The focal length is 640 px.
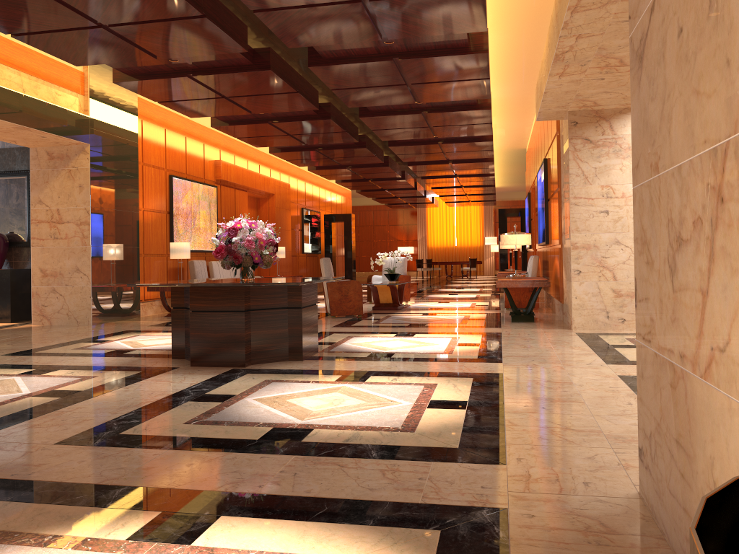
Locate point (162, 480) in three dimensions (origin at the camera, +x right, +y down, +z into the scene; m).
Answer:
(-0.89, 0.98, 2.74)

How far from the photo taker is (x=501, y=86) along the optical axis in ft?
40.1

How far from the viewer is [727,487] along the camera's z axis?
406mm

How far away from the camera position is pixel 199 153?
1333 cm

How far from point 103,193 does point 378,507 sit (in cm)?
884

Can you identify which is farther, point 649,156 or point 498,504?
point 498,504

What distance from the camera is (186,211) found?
41.4 ft

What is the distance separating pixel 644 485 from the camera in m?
2.42

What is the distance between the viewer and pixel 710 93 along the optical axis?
1587 mm

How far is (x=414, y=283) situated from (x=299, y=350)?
17.4 metres

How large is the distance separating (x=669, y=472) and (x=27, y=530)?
2.19m

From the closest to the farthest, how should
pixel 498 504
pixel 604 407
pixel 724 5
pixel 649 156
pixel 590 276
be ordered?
pixel 724 5, pixel 649 156, pixel 498 504, pixel 604 407, pixel 590 276

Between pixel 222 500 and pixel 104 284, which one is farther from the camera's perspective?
pixel 104 284

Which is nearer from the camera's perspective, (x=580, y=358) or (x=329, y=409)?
(x=329, y=409)

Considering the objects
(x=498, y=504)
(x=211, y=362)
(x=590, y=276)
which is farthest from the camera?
(x=590, y=276)

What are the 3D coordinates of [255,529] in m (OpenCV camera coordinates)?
(-0.40, 0.97, 2.22)

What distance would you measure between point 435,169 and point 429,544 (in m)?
15.4

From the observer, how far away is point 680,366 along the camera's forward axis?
1907 mm

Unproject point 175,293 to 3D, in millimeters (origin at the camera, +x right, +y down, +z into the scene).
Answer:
(-1873, 403, 6158)

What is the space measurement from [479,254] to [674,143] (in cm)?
3087

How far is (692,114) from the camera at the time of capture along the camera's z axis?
1736 millimetres

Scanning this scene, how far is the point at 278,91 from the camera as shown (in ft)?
29.2

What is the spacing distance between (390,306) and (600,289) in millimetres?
4397
